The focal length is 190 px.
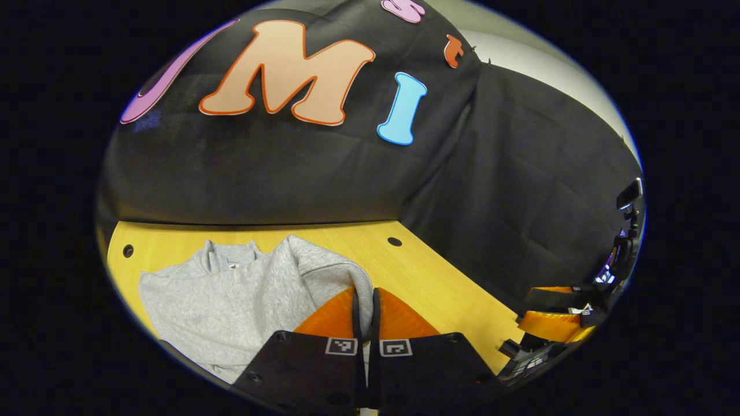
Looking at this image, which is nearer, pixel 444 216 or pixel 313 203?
pixel 313 203

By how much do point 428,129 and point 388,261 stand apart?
50.8 cm

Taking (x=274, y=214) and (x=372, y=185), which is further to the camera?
(x=372, y=185)

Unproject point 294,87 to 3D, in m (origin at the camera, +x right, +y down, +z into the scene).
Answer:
(-0.157, -0.297, 0.277)

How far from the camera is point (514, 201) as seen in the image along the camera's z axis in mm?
579

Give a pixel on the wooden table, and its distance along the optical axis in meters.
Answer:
[439, 283], 0.457 meters

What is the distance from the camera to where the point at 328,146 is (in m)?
0.41

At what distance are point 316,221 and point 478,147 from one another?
72.6 centimetres

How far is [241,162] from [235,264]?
24.3cm

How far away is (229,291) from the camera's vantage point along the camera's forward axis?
0.739ft

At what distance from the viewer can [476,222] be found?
2.293 feet

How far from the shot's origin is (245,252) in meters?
0.32

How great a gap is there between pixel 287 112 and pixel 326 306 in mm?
400

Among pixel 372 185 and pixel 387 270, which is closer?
pixel 387 270

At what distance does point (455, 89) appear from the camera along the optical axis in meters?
0.52

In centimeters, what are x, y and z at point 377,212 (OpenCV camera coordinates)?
(2.5, 0.1, 63.2)

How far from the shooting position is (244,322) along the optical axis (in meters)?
0.18

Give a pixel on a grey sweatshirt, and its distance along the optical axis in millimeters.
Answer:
(231, 300), 211 millimeters

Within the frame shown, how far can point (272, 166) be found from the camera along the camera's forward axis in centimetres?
36.5
